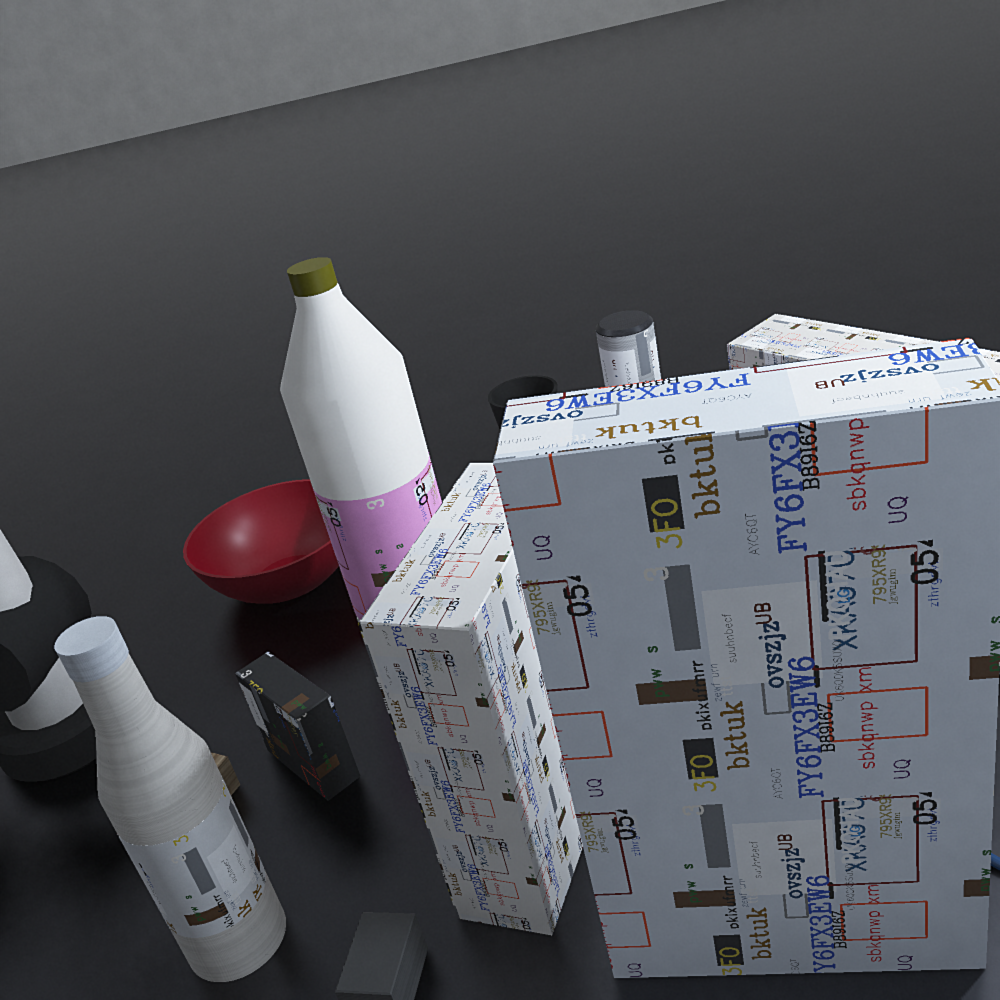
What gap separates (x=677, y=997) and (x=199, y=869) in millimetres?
259

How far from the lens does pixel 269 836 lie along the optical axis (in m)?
0.703

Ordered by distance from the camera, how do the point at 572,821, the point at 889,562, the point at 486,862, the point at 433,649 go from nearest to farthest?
the point at 889,562, the point at 433,649, the point at 486,862, the point at 572,821

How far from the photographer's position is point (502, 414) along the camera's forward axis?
101.2 cm

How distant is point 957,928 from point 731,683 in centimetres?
19.0

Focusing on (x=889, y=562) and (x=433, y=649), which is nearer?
(x=889, y=562)

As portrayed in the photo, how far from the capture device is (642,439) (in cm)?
39.7

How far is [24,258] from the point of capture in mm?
2308

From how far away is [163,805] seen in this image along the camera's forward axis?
545 mm

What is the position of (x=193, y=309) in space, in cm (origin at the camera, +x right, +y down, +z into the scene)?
(-49.9, -31.0, 173.9)

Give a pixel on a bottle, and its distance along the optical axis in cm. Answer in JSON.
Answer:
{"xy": [173, 812], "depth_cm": 54.9}

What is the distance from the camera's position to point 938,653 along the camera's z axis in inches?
16.93

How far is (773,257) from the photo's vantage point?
55.65 inches

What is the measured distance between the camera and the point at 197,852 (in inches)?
22.26

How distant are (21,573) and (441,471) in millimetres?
437

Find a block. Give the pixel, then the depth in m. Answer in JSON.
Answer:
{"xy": [383, 958], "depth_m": 0.566}

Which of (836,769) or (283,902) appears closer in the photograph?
(836,769)

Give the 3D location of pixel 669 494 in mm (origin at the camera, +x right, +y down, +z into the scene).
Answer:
(64, -2, 405)

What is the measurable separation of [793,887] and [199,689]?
51.5 cm
